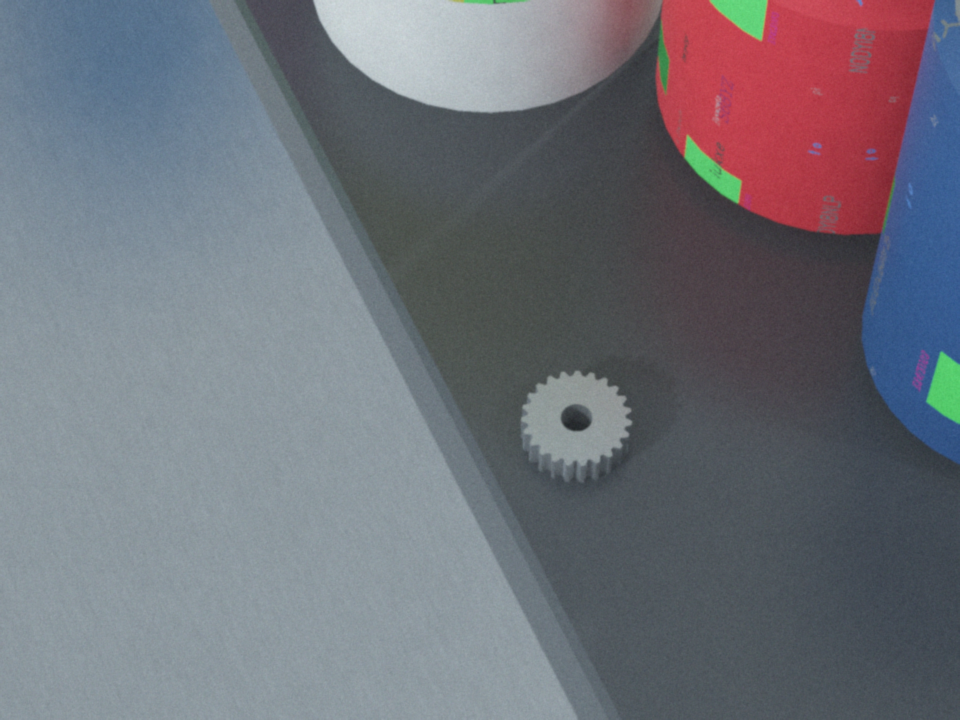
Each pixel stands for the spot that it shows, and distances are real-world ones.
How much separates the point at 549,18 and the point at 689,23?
1.54 inches

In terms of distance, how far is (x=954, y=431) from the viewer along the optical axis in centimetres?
54.1

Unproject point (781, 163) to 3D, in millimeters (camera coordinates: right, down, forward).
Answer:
(67, -44, 565)

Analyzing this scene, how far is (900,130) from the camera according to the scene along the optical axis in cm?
54.9

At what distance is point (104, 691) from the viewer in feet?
4.137

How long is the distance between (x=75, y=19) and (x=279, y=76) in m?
0.901

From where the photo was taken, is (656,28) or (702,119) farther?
(656,28)

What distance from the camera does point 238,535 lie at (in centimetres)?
130.7

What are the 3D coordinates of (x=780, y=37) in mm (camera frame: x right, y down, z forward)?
(63, -67, 531)

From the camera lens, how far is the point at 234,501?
4.322 feet

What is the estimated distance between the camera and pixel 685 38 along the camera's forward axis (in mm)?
563

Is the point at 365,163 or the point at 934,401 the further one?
the point at 365,163

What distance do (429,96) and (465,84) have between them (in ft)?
0.037

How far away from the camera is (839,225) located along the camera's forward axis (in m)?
0.579

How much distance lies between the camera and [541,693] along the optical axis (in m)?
1.260

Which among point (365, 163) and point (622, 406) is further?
point (365, 163)

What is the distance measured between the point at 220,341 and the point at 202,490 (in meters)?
0.091
